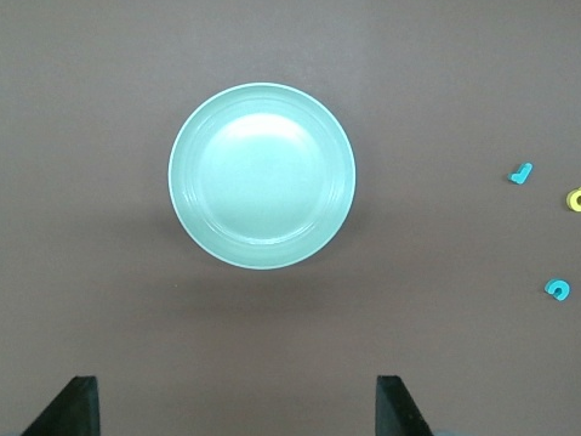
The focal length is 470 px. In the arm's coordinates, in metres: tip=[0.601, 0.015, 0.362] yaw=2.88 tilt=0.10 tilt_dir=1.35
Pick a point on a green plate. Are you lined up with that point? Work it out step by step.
Green plate: pixel (262, 171)
Going straight down, the gripper lands at: (257, 205)
Gap right in the image ~ 0.006 m
Gap up in the image ~ 0.037 m
Image right, in the arm's axes = (cos(yaw), sin(yaw)) = (cos(2.88), sin(2.88)) = (-0.966, 0.259)
Image up, in the arm's axes = (-sin(yaw), cos(yaw)) = (-0.259, -0.966)
Move = gap right * image right + gap up * image up = 0.006 * (-0.966, 0.259) + 0.037 * (-0.259, -0.966) = (-0.015, -0.034) m
New position = tip + move = (0.601, 0.015) + (-0.015, -0.034) = (0.586, -0.019) m
Distance to move = sqrt((-0.015)**2 + (-0.034)**2) = 0.037 m
Lined up (within 0.02 m)? 0.037 >= 0.02, so no
